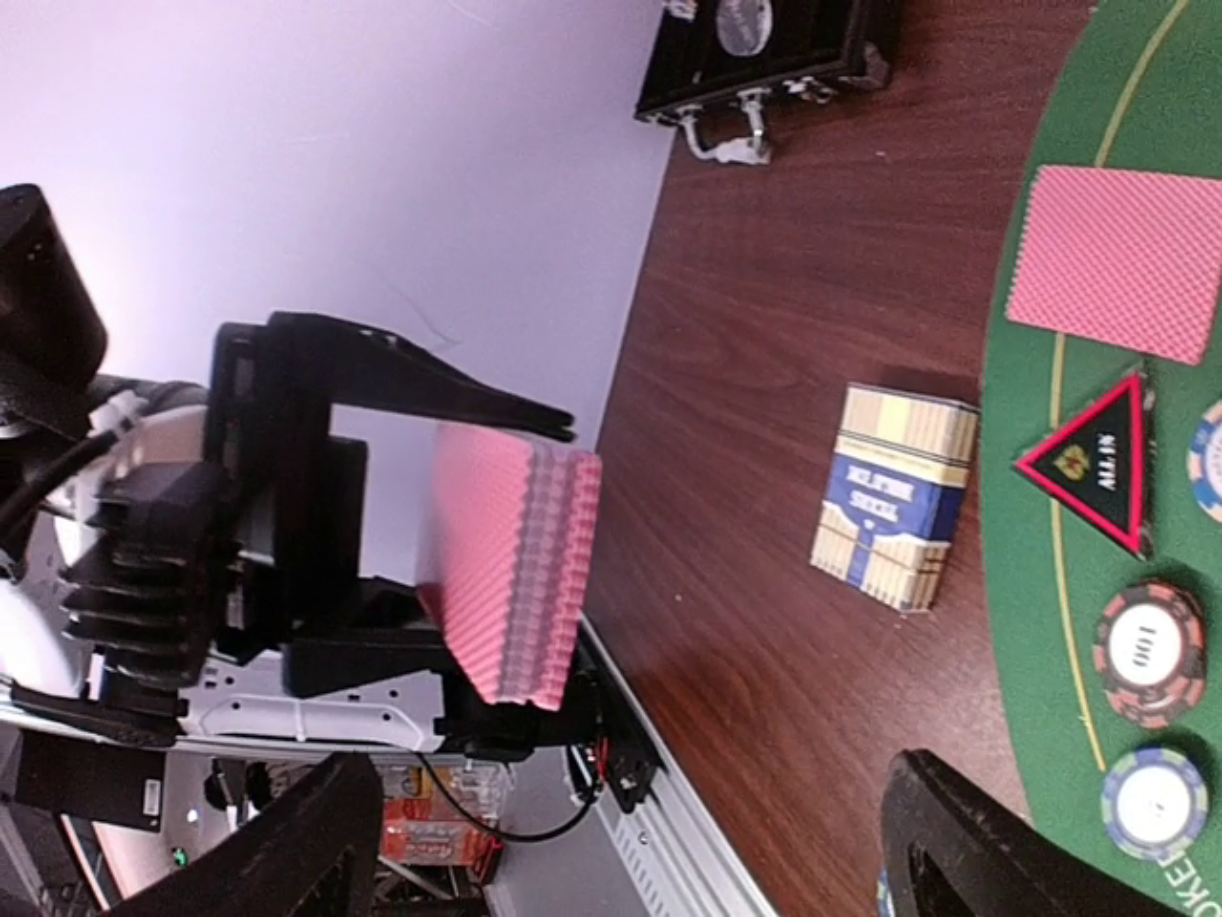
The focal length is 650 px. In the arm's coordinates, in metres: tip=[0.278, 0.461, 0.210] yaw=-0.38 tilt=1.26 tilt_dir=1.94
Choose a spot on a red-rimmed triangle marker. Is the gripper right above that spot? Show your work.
Red-rimmed triangle marker: pixel (1093, 463)
Going straight down, the gripper lands at: (1112, 690)
Error right in the image ≈ 0.005 m (as if seen from straight overhead; perspective puts the point's pixel left of the landing spot)
Error up in the image ≈ 0.079 m
Image right, in the arm's axes = (cos(yaw), sin(yaw)) = (cos(-0.38), sin(-0.38)) = (0.929, -0.371)
Image up, in the arm's axes = (-sin(yaw), cos(yaw)) = (0.371, 0.929)
Move = error right × image right + error up × image up = 0.005 × (0.929, -0.371) + 0.079 × (0.371, 0.929) = (0.034, 0.072) m
New position = tip + move = (0.278, 0.461) + (0.034, 0.072) = (0.312, 0.533) m
Length of the move = √(0.034² + 0.072²) = 0.080 m
Lined up (within 0.02 m)? 0.080 ≥ 0.02, so no
